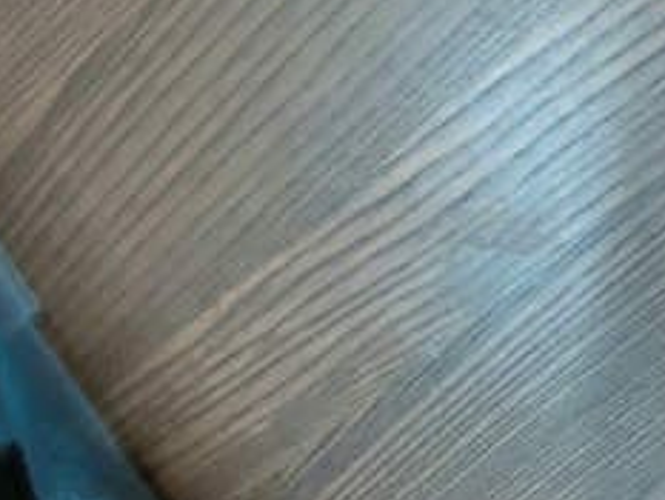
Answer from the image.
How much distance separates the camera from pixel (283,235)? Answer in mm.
I'd say 398 millimetres.
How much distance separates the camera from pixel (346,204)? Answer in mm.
I'd say 386 millimetres.
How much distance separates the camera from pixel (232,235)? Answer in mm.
I'd say 406 millimetres.
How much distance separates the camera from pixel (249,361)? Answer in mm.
I'd say 411 millimetres.
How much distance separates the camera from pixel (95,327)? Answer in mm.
I'd say 436 millimetres.
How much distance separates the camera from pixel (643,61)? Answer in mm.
I'd say 336 millimetres.
